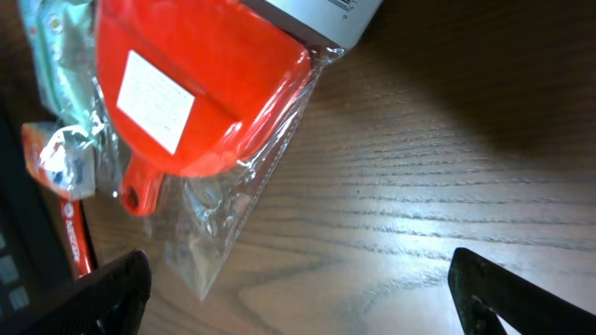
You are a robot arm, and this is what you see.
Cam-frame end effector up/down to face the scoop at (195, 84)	Up.
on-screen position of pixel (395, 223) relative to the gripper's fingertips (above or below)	Above.
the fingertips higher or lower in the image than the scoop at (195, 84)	Lower.
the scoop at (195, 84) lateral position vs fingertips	Left 5.9 cm.
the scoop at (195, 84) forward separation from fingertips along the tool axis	10.6 cm.
